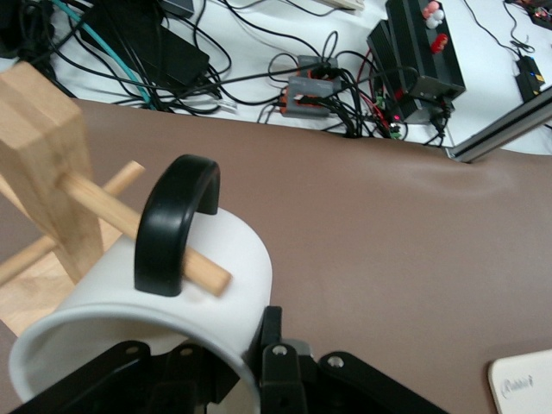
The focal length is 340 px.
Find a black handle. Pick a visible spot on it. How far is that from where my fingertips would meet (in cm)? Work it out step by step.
Where the fingertips would meet: pixel (257, 337), depth: about 16.4 cm
Black handle: pixel (186, 189), depth: about 11.4 cm
Ahead = object depth - fingertip depth = 11.4 - 16.4 = -5.0 cm
Right of the fingertips: about -2.1 cm
Down from the fingertips: about -7.0 cm
Distance = sqrt(ahead^2 + right^2 + down^2) = sqrt((-5.0)^2 + (-2.1)^2 + (-7.0)^2) = 8.9 cm
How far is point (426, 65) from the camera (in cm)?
65.1
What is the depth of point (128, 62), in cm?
49.2
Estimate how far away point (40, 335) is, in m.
0.118
